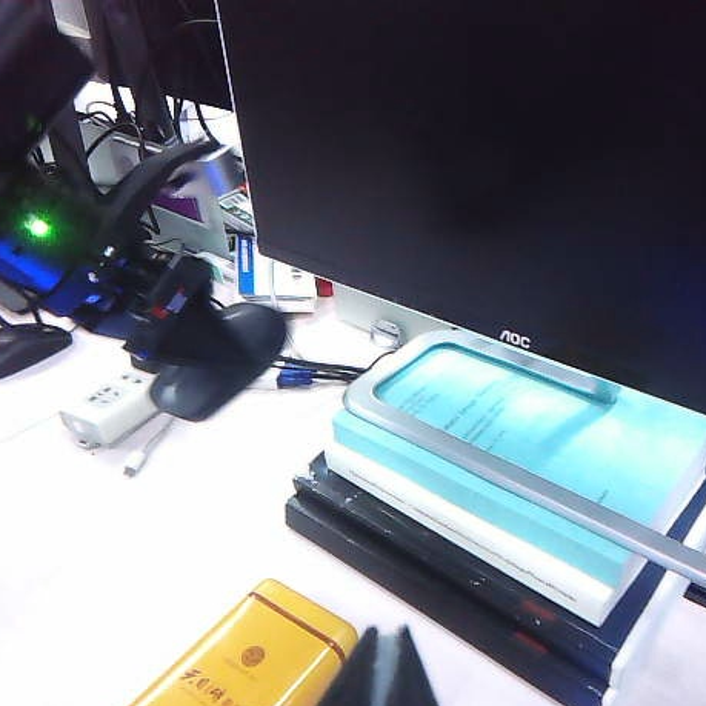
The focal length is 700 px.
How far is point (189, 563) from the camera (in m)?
0.571
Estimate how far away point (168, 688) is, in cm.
41.2
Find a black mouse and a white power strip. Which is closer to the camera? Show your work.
Black mouse: at (9, 349), depth ≈ 78.9 cm
White power strip: at (120, 406), depth ≈ 69.0 cm
Depths: 69.0 < 78.9
Closer to the camera: white power strip
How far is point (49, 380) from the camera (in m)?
0.797
